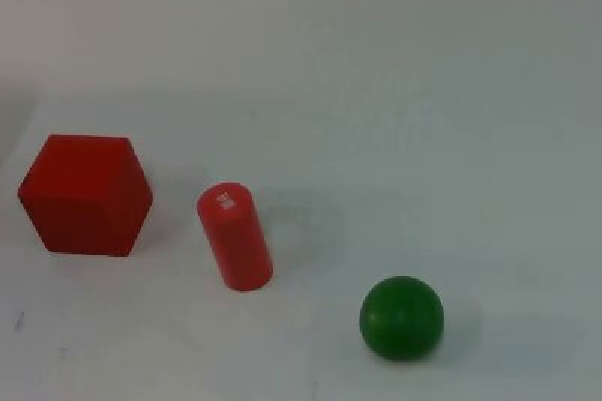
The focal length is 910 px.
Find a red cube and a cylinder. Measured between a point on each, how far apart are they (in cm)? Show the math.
Red cube: at (83, 189), depth ≈ 50.1 cm
Cylinder: at (227, 208), depth ≈ 47.2 cm
Offset in the image plane ≈ 8.5 cm
Depth offset = 50.1 - 47.2 = 2.9 cm
Distance = √(offset in the image plane² + depth offset²) = √(8.5² + 2.9²) = 9.0 cm
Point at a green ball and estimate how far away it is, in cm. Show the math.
Pixel: (400, 316)
Opposite edges: (359, 319), (443, 319)
Size in the image = 443 - 359 = 84 px
Actual size ≈ 4.3 cm
Depth = focal length × actual size / size in the image = 910 × 4.3 / 84 = 46.6 cm
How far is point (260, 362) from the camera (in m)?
0.482
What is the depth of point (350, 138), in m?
0.595
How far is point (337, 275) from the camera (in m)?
0.519
